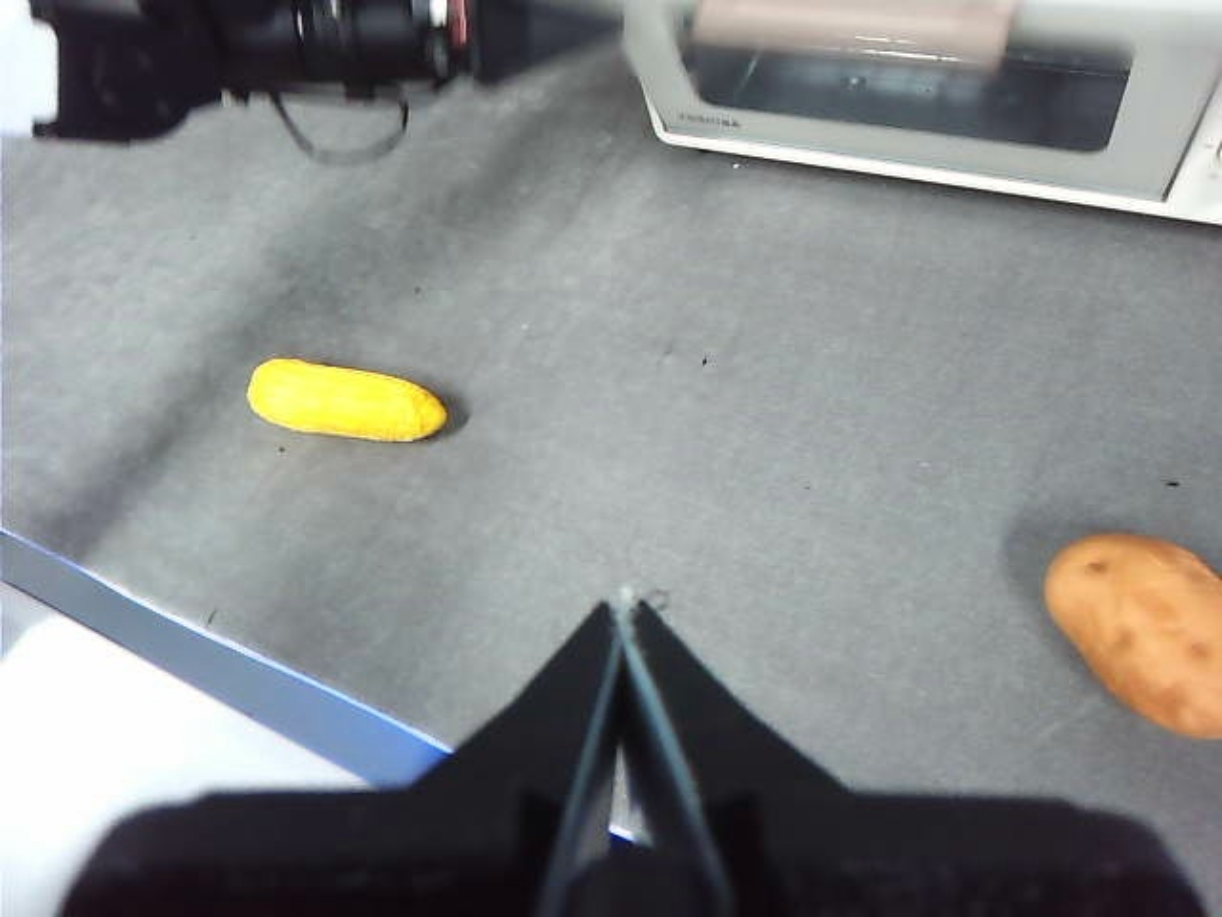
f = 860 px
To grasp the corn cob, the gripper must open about 0.041 metres.
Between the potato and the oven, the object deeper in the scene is the oven.
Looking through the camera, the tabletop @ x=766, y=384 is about 0.497 metres away.
